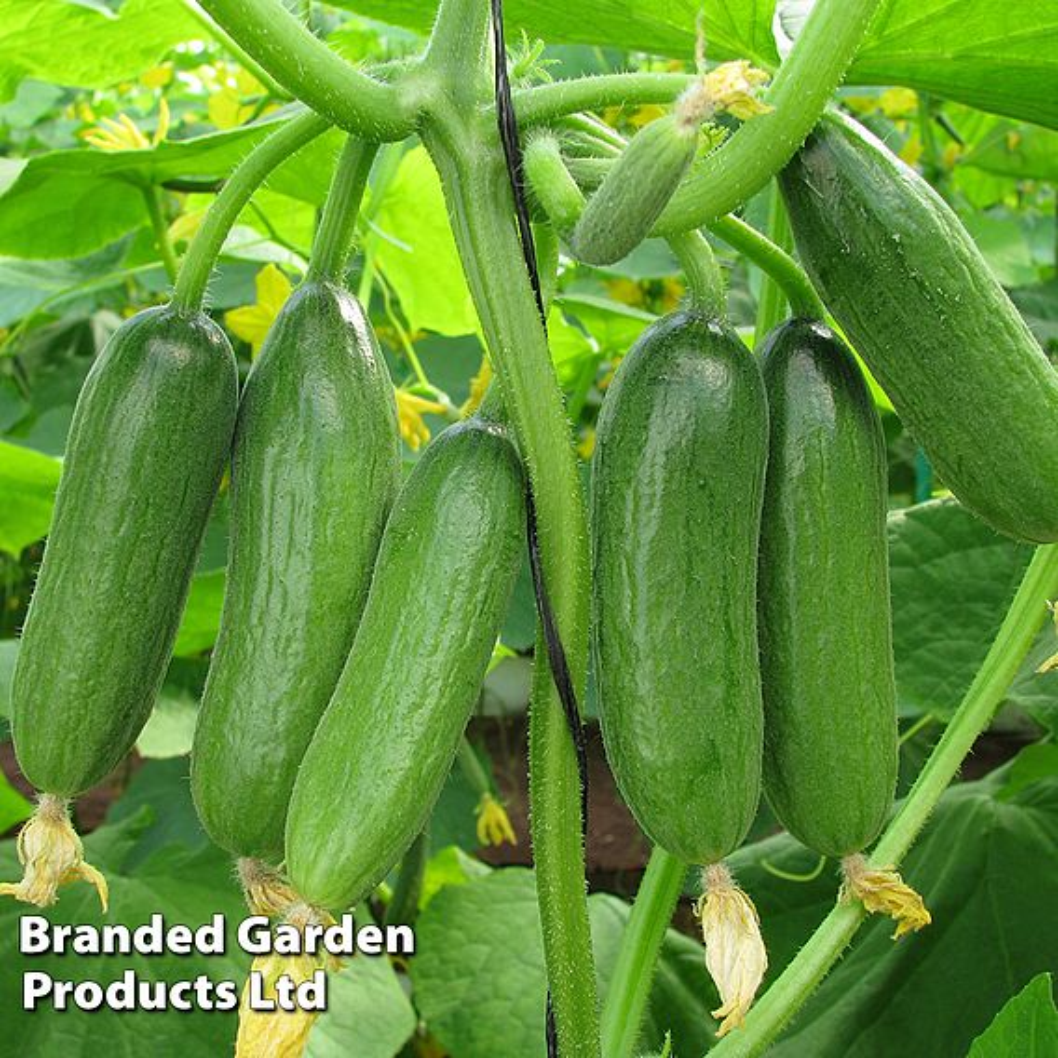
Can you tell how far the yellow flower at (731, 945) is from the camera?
roughly 0.477 m
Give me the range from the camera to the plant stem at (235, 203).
roughly 0.524 m
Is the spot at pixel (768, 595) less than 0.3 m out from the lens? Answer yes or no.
no
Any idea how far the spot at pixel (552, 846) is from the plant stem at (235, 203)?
roughly 0.164 m
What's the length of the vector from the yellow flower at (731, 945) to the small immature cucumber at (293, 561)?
roughly 0.126 m
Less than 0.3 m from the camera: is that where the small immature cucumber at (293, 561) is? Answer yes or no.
no
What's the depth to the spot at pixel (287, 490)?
roughly 0.506 m
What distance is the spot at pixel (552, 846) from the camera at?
roughly 0.501 m
